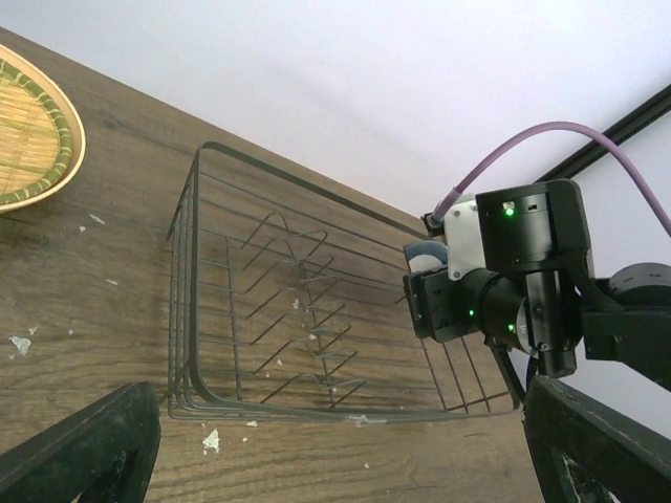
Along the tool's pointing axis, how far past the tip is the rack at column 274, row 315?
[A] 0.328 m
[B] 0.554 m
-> [A]
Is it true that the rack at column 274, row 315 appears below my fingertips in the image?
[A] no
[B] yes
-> [A]
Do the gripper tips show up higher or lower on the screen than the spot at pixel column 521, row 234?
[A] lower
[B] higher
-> [A]
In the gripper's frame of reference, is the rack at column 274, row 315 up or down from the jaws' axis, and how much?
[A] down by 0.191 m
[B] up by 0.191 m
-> [A]
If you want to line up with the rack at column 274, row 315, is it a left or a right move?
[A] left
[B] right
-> [A]
